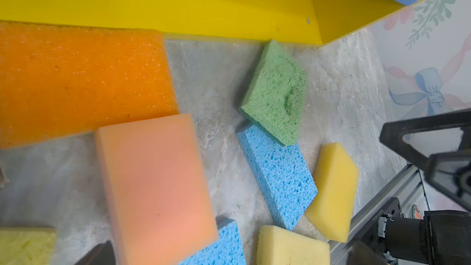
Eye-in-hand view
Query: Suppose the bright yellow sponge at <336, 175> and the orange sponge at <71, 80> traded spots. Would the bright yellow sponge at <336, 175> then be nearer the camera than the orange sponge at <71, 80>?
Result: yes
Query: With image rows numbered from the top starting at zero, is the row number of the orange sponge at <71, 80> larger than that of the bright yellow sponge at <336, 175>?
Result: no
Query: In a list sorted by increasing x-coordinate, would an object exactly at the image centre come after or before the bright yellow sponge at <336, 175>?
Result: before
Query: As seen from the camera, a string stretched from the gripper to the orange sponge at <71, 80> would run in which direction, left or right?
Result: left
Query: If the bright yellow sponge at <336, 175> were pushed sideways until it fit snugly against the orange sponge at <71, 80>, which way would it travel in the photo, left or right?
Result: left
